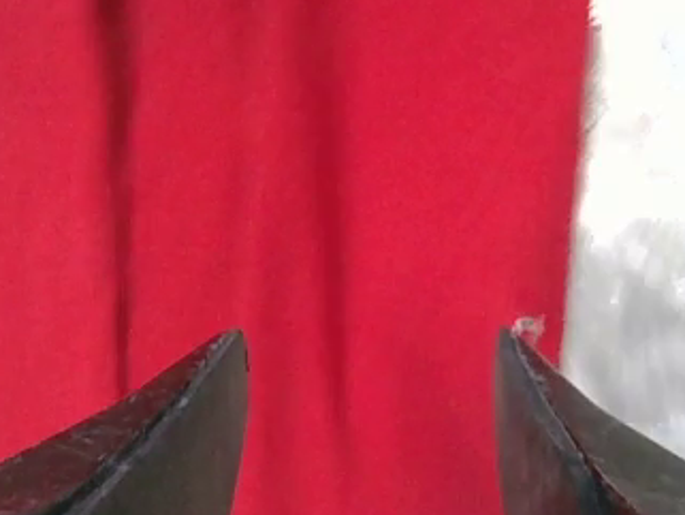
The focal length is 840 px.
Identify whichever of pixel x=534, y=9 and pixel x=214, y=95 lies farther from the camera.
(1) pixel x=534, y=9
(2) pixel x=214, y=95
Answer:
2
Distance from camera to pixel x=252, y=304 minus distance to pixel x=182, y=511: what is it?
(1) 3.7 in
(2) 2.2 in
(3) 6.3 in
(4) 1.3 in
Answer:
3
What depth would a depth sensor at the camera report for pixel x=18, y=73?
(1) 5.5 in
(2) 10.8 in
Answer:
2
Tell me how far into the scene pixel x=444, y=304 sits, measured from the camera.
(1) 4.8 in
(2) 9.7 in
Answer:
2
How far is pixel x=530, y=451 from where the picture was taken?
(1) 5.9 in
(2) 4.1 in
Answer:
2
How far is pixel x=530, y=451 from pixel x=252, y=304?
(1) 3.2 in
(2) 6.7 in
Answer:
2
